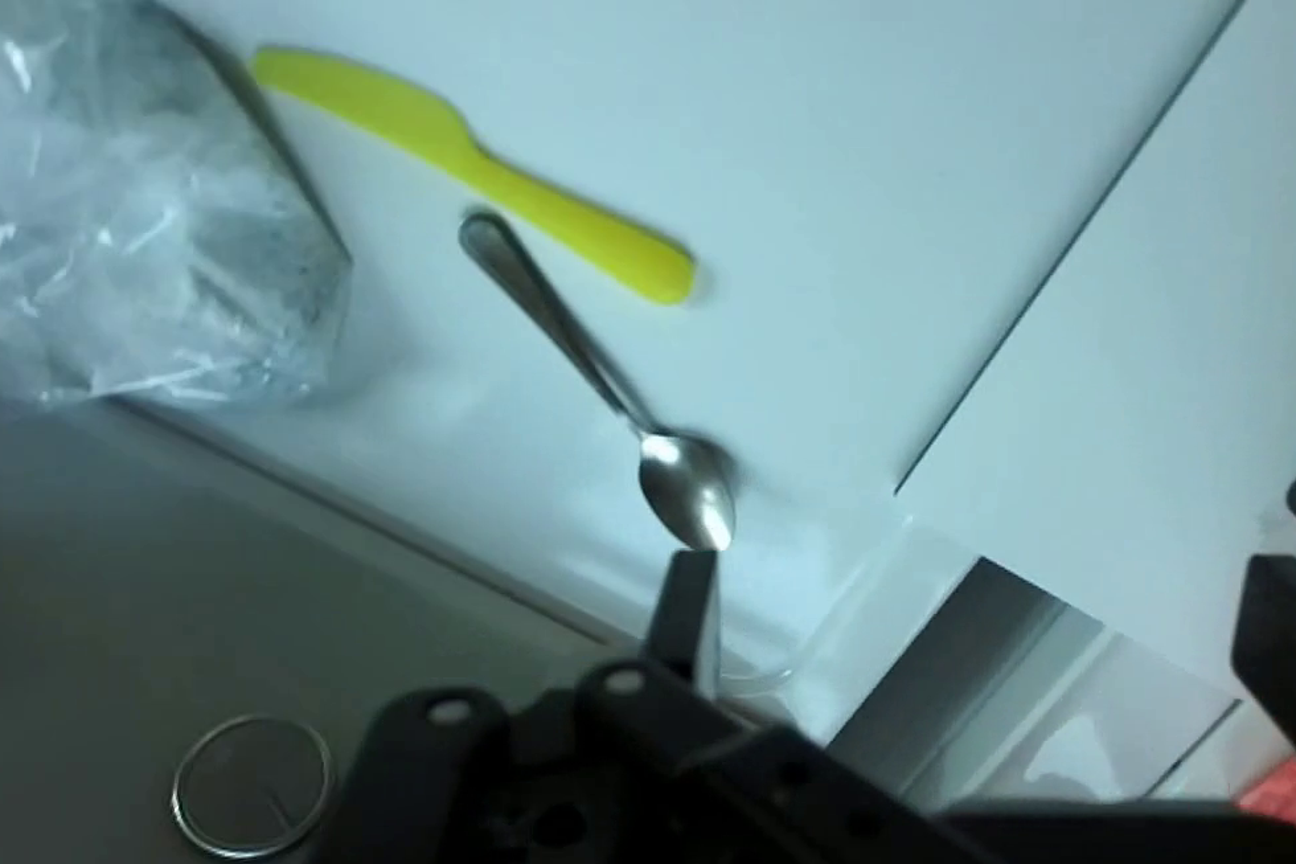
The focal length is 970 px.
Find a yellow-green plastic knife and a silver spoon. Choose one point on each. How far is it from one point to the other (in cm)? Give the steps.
Yellow-green plastic knife: at (336, 84), depth ≈ 35.2 cm
Silver spoon: at (683, 474), depth ≈ 41.1 cm
Offset across the image ≈ 18.4 cm
Depth offset = 41.1 − 35.2 = 5.9 cm
Distance = √(offset across the image² + depth offset²) = √(18.4² + 5.9²) = 19.3 cm
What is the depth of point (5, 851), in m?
0.310
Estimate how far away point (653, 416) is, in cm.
40.7
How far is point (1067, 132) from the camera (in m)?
0.355
